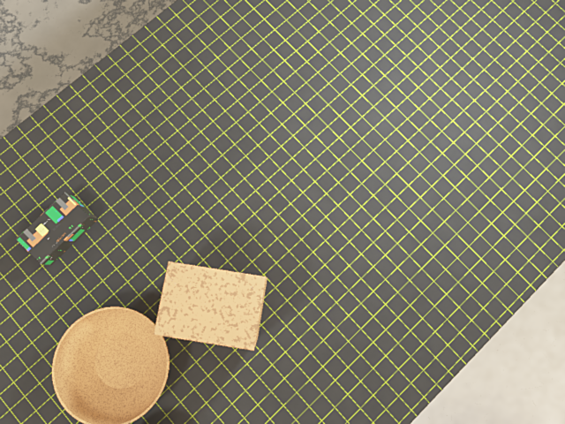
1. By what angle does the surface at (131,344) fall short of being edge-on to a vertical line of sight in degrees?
90
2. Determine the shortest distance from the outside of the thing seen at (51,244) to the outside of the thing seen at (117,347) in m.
0.083
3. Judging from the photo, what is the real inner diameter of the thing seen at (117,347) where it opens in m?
0.123
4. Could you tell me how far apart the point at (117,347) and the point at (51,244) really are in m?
0.145
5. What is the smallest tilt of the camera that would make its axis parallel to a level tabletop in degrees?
80
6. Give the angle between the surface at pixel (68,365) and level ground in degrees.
50
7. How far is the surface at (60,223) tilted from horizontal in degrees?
0
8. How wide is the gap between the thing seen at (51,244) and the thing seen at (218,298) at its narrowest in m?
0.127
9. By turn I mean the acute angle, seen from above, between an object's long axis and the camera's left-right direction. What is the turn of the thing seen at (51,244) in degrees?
47
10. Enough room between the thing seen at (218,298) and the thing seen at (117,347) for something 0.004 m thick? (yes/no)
yes
